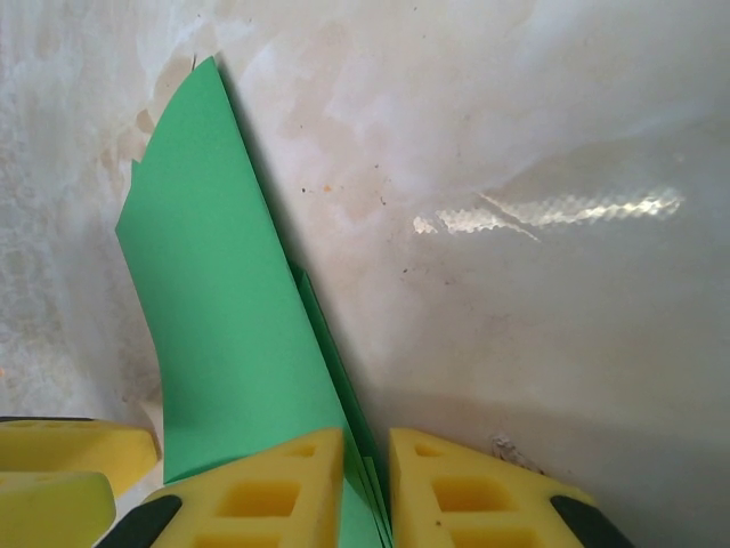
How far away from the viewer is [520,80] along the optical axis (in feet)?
0.223

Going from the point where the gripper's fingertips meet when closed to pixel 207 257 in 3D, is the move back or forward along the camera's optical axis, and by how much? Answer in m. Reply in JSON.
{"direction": "forward", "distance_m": 0.034}

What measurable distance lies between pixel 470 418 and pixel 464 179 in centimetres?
4.3

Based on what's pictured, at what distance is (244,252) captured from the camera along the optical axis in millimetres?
115

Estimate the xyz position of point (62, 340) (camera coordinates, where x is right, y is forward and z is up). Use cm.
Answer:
(-16.6, 24.3, -3.4)

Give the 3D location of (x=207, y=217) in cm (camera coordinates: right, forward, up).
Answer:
(-4.4, 12.4, 1.7)

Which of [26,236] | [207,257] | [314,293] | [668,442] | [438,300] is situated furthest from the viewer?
[26,236]

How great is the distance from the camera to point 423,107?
79mm

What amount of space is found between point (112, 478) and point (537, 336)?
16.5 centimetres

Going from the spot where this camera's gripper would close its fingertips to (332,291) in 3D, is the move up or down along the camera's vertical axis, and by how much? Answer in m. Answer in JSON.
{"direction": "up", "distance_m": 0.032}

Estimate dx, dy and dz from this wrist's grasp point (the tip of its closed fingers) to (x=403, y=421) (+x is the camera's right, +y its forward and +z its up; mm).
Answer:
(7, 0, 6)

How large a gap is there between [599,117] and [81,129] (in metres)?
0.192

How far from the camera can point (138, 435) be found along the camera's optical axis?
6.75 inches

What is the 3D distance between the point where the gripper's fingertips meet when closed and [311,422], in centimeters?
2.0

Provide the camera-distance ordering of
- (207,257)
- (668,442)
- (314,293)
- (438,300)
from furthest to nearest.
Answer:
1. (207,257)
2. (314,293)
3. (438,300)
4. (668,442)

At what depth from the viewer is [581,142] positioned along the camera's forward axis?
6.4 cm

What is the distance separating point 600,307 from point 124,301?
17.2cm

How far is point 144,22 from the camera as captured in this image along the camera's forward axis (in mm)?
136

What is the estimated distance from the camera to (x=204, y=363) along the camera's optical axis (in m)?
0.138

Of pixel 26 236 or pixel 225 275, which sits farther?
pixel 26 236

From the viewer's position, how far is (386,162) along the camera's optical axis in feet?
0.284

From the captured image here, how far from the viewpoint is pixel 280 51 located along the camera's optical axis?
10.1 cm

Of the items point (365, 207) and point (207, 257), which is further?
point (207, 257)

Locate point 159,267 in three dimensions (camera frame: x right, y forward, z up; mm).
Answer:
(-68, 148, 4)

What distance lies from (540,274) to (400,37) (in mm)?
49

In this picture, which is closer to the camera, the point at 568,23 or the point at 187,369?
the point at 568,23

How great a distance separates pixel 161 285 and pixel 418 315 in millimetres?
100
